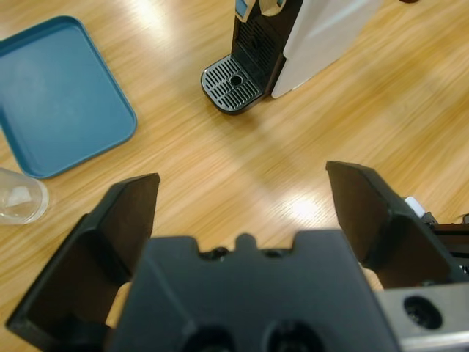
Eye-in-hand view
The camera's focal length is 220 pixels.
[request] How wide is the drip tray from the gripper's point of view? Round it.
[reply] Approximately 7 cm.
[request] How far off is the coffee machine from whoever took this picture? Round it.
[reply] Approximately 25 cm.
